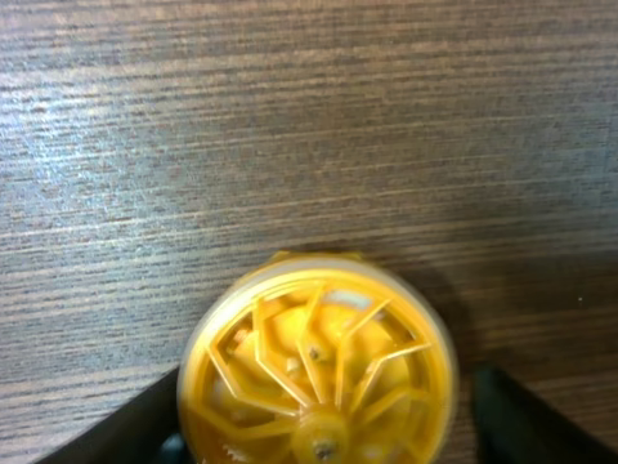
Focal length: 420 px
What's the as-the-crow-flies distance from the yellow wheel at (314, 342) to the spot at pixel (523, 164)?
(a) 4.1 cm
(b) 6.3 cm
b
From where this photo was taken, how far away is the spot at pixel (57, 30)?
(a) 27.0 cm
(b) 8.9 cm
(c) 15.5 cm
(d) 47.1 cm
b
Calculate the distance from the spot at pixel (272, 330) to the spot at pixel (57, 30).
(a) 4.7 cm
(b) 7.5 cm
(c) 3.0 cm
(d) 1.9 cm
b
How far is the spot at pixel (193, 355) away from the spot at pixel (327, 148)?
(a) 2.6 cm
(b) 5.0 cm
b
